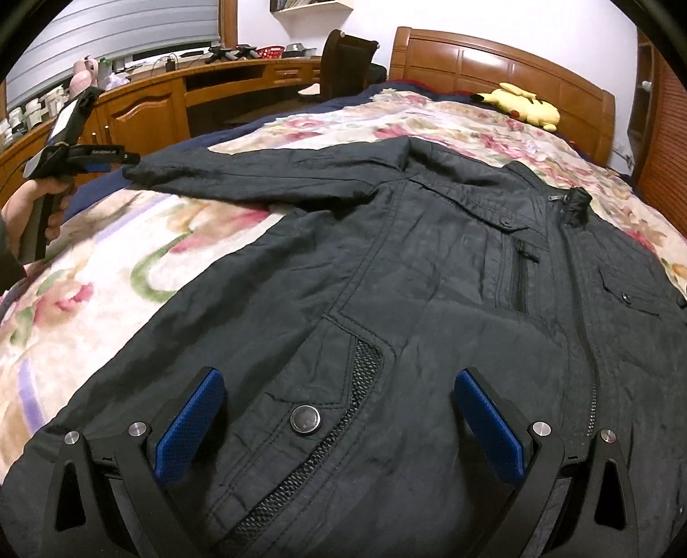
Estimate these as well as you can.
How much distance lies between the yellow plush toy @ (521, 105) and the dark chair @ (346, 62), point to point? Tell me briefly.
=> 2.7 ft or so.
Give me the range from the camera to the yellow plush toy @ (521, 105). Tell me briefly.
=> 3.1 ft from the camera.
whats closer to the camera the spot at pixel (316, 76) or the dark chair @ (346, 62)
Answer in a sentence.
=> The dark chair @ (346, 62) sits closer.
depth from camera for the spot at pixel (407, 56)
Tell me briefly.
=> 4.3 ft.
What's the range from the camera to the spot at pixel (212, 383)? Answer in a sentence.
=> The spot at pixel (212, 383) sits about 0.3 ft away.
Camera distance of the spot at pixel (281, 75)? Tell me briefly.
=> Depth: 4.1 ft.
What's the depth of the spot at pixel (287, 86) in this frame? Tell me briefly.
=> About 4.4 ft from the camera.
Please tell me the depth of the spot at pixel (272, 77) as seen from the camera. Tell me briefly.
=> About 3.9 ft from the camera.
